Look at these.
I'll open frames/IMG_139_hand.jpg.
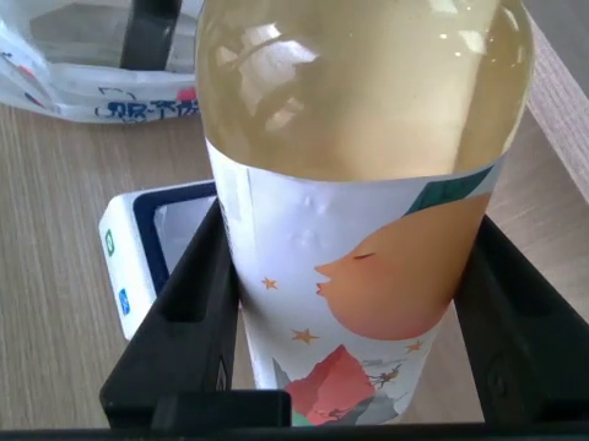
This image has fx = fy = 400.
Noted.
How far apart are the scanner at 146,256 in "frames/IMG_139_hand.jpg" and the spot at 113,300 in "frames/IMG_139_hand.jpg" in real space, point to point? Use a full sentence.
Taking depth into account, the scanner at 146,256 in "frames/IMG_139_hand.jpg" and the spot at 113,300 in "frames/IMG_139_hand.jpg" are 5.6 centimetres apart.
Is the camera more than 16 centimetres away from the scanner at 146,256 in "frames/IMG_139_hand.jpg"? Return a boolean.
true
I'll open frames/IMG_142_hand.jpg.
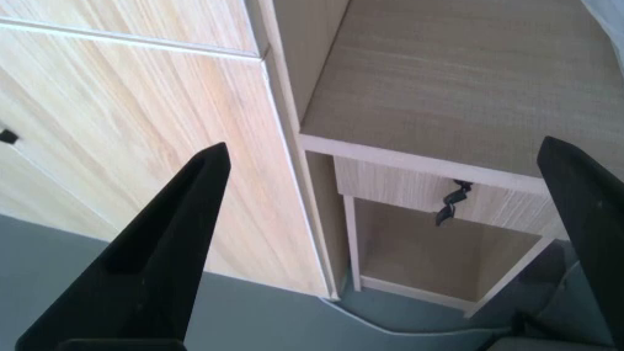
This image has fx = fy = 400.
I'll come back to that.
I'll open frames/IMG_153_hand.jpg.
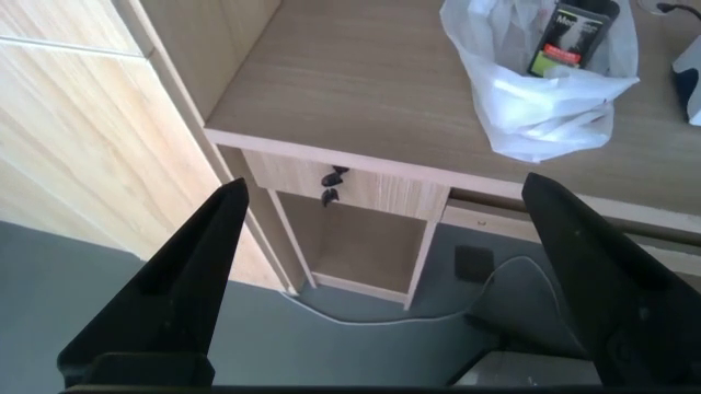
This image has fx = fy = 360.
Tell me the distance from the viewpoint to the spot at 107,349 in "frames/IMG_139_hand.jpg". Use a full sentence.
From the look of it, the spot at 107,349 in "frames/IMG_139_hand.jpg" is 28.7 centimetres from the camera.
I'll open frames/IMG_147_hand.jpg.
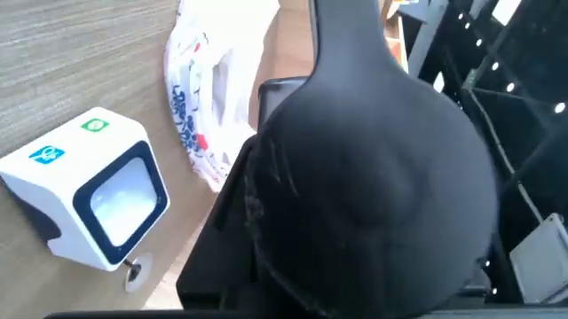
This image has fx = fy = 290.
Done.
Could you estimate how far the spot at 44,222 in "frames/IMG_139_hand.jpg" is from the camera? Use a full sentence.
In camera coordinates, the spot at 44,222 in "frames/IMG_139_hand.jpg" has a depth of 30.4 centimetres.
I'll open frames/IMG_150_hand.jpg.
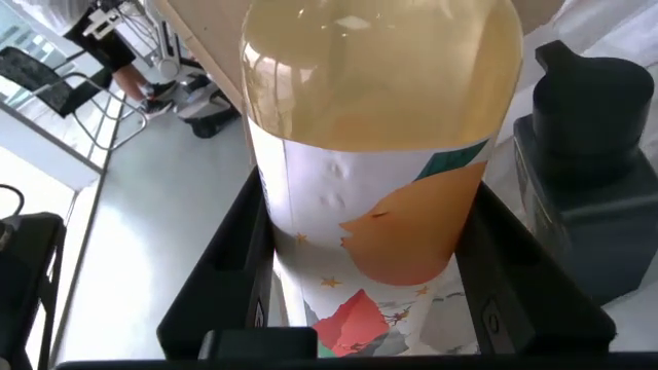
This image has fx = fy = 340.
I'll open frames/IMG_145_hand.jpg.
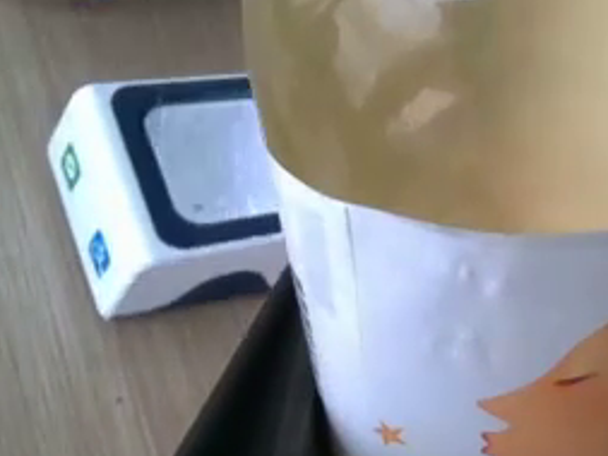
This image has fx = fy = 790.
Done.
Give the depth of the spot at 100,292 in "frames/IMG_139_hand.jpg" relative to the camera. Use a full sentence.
The spot at 100,292 in "frames/IMG_139_hand.jpg" lies at roughly 30.1 centimetres from the camera.
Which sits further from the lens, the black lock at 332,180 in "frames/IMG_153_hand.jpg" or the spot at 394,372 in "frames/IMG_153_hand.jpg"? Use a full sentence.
Out of the spot at 394,372 in "frames/IMG_153_hand.jpg" and the black lock at 332,180 in "frames/IMG_153_hand.jpg", the one further from the camera is the spot at 394,372 in "frames/IMG_153_hand.jpg".
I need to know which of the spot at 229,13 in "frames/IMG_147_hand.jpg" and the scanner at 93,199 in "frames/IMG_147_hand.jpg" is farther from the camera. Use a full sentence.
Of the spot at 229,13 in "frames/IMG_147_hand.jpg" and the scanner at 93,199 in "frames/IMG_147_hand.jpg", the camera is farther from the spot at 229,13 in "frames/IMG_147_hand.jpg".
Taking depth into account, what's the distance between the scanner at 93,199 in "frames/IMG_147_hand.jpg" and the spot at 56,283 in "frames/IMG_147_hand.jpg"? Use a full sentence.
A string stretched from the scanner at 93,199 in "frames/IMG_147_hand.jpg" to the spot at 56,283 in "frames/IMG_147_hand.jpg" would measure 14.5 centimetres.
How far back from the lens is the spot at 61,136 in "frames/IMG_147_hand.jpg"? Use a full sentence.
From the look of it, the spot at 61,136 in "frames/IMG_147_hand.jpg" is 23.4 centimetres from the camera.
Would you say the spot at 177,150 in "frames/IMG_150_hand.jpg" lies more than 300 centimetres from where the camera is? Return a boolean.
false
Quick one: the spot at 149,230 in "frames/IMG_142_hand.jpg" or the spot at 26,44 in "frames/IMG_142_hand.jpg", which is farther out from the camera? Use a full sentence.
Seen from the camera, of the spot at 26,44 in "frames/IMG_142_hand.jpg" and the spot at 149,230 in "frames/IMG_142_hand.jpg" the further one is the spot at 26,44 in "frames/IMG_142_hand.jpg".
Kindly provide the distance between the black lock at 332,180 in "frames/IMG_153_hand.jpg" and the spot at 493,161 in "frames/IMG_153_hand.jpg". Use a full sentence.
As the crow flies, the black lock at 332,180 in "frames/IMG_153_hand.jpg" to the spot at 493,161 in "frames/IMG_153_hand.jpg" is 18.9 centimetres.
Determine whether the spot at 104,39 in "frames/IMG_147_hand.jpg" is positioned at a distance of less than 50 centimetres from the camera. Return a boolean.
true
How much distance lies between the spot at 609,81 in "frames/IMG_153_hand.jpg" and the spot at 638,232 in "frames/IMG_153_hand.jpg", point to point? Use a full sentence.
The straight-line distance between the spot at 609,81 in "frames/IMG_153_hand.jpg" and the spot at 638,232 in "frames/IMG_153_hand.jpg" is 20.3 centimetres.
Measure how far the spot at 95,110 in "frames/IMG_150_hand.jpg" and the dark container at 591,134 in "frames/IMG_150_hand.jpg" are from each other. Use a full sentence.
The distance from the spot at 95,110 in "frames/IMG_150_hand.jpg" to the dark container at 591,134 in "frames/IMG_150_hand.jpg" is 362.5 centimetres.
